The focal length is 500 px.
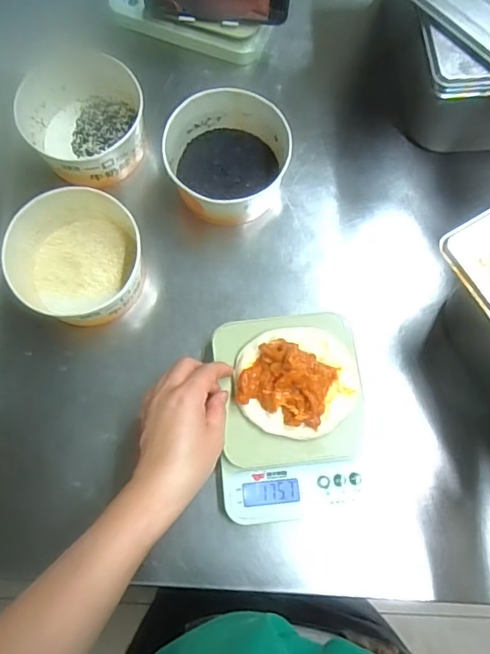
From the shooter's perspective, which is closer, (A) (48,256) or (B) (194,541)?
(B) (194,541)

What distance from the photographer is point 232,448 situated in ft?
1.535

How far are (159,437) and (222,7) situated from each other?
0.482 metres

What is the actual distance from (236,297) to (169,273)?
0.078 m

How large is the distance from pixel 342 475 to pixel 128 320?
26.1 centimetres

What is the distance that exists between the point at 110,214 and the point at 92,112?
0.447 feet

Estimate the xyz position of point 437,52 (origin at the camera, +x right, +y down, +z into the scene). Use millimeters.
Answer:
(164, -234, 425)

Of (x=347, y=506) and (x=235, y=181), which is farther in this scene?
(x=235, y=181)

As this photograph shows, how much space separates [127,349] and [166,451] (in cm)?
15.8

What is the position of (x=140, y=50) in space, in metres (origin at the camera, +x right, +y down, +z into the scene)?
(-0.123, -0.326, 0.588)

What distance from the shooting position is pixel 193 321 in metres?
0.527

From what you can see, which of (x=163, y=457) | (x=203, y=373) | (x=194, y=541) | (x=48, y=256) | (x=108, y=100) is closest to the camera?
(x=163, y=457)

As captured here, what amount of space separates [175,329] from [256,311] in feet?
0.289

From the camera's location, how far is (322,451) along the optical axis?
0.474m

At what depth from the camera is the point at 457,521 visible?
0.473 meters

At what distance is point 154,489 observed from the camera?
36.9 centimetres

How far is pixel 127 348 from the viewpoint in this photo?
0.510m

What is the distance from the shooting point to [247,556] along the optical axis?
467 mm

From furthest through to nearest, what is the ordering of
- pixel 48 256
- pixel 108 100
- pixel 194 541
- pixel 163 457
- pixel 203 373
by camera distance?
pixel 108 100
pixel 48 256
pixel 194 541
pixel 203 373
pixel 163 457

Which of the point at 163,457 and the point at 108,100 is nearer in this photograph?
the point at 163,457

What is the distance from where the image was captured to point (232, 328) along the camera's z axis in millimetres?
494

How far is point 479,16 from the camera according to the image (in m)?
0.434

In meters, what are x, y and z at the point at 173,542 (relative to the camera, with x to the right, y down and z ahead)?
(-0.067, 0.203, 0.471)
